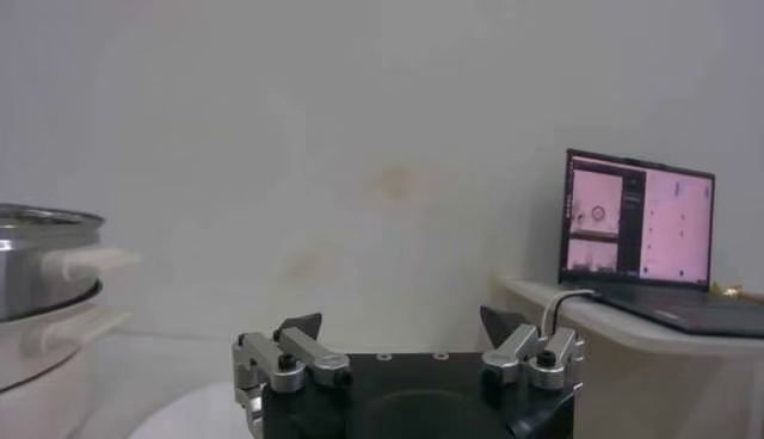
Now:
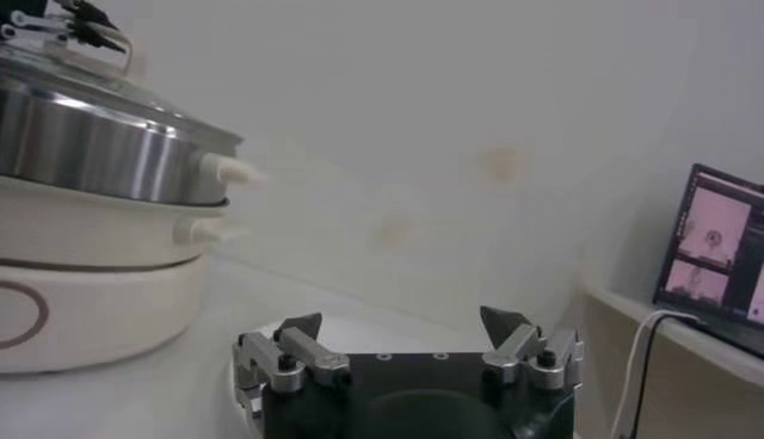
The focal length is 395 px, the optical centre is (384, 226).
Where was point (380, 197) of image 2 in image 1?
[286, 238]
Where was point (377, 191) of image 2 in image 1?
[282, 232]
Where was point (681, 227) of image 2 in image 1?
[568, 208]
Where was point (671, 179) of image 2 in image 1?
[554, 165]
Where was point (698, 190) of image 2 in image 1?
[576, 172]
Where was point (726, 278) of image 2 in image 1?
[615, 246]
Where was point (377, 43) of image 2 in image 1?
[251, 88]
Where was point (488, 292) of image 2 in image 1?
[413, 307]
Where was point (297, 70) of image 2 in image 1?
[174, 129]
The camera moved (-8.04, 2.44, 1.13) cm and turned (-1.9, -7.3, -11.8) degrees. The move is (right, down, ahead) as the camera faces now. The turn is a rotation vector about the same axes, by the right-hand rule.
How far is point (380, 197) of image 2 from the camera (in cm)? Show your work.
Same point in image 1: (286, 238)
Lens distortion: small
Corrected for the turn = (286, 238) rotated by (1.9, 7.3, 11.8) degrees = (339, 210)
Shift in x = 339 - 380 = -41 px
Pixels from centre = 339 - 384 = -45 px
Depth = (focal length · move right - pixels from centre · move ahead) / shift = (395 · (-8.04) - (-45) · 1.13) / (-41) = (-3175.8 - (-50.85)) / (-41) = -3124.95 / (-41) = 76.2 cm
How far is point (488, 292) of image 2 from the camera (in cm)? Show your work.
Same point in image 1: (413, 307)
Lens distortion: small
Corrected for the turn = (413, 307) rotated by (1.9, 7.3, 11.8) degrees = (447, 304)
Shift in x = 447 - 488 = -41 px
Pixels from centre = 447 - 384 = 63 px
Depth = (focal length · move right - pixels from centre · move ahead) / shift = (395 · (-8.04) - 63 · 1.13) / (-41) = (-3175.8 - 71.19) / (-41) = -3246.99 / (-41) = 79.2 cm
